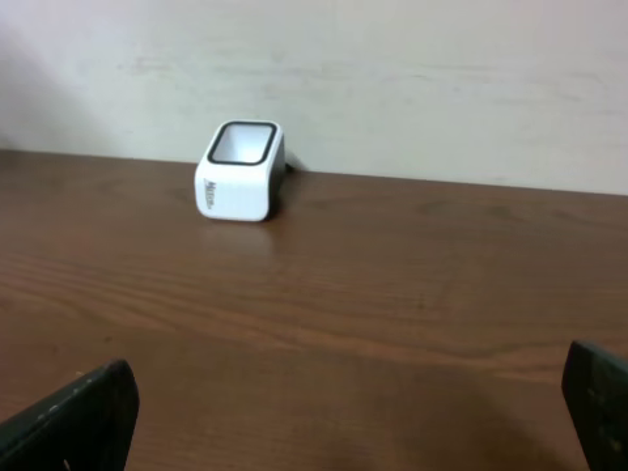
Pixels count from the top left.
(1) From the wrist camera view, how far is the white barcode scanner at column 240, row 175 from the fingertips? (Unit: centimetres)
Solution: 40.1 cm
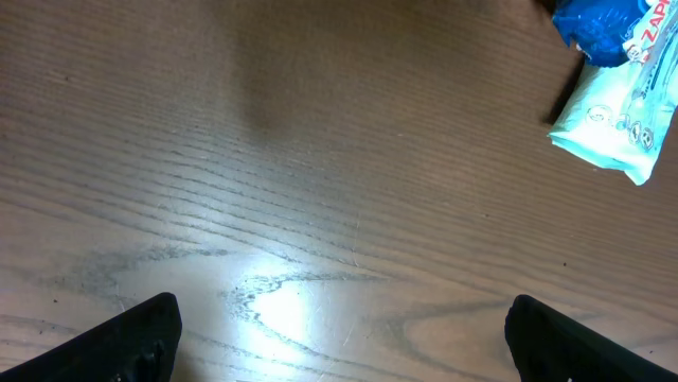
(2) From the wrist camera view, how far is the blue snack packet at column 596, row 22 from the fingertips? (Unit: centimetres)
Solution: 19.7 cm
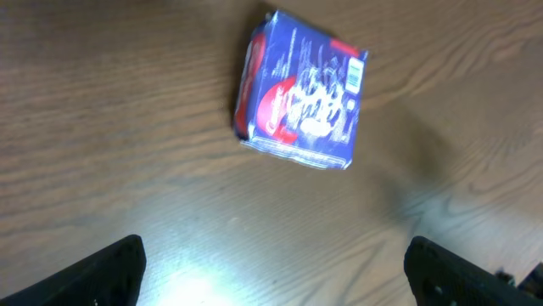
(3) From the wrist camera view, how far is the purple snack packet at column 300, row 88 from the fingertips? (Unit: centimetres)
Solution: 18.6 cm
